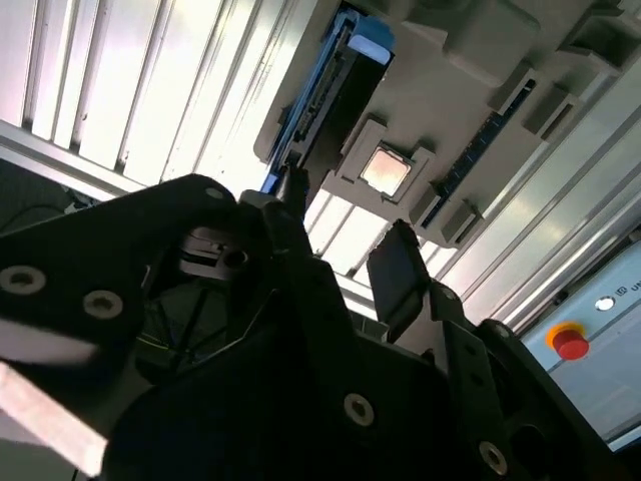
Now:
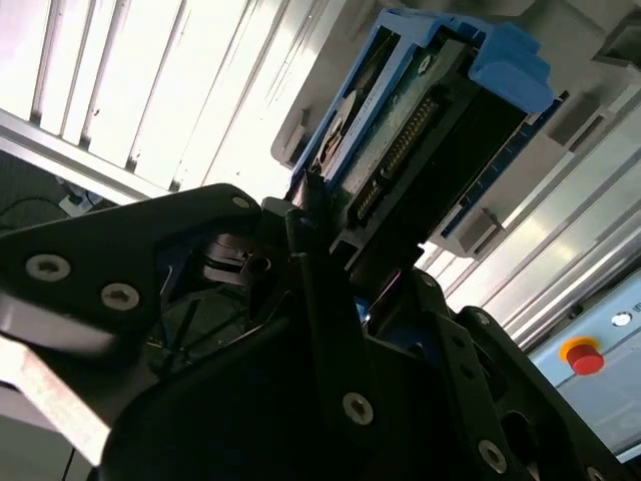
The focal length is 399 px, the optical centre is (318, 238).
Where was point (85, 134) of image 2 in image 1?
[75, 138]
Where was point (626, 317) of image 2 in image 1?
[609, 301]
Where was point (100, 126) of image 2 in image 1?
[89, 130]
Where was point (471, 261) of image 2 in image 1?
[454, 251]
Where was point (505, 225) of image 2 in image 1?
[485, 215]
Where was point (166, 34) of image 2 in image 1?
[147, 39]
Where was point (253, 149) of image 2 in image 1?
[236, 148]
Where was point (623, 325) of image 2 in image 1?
[606, 309]
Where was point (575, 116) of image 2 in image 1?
[545, 105]
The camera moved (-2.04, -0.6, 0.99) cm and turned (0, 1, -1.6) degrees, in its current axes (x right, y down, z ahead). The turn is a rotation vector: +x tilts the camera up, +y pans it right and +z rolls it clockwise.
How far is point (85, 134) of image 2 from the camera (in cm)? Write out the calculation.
In image 1: (75, 138)
Lens distortion: small
Without the rotation = (75, 138) rotated by (0, -1, 1.6) degrees = (68, 130)
Parallax in x = 68 - 85 = -17 px
Pixels from centre = 68 - 318 = -250 px
Depth = (focal length * move right - pixels from centre * move ahead) / parallax = (399 * (-2.04) - (-250) * 0.99) / (-17) = (-813.96 - (-247.5)) / (-17) = -566.46 / (-17) = 33.3 cm
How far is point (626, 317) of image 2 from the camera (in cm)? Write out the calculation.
In image 1: (609, 301)
Lens distortion: small
Without the rotation = (609, 301) rotated by (0, -1, 1.6) degrees = (597, 308)
Parallax in x = 597 - 626 = -29 px
Pixels from centre = 597 - 318 = 279 px
Depth = (focal length * move right - pixels from centre * move ahead) / parallax = (399 * (-2.04) - 279 * 0.99) / (-29) = (-813.96 - 276.21) / (-29) = -1090.17 / (-29) = 37.6 cm
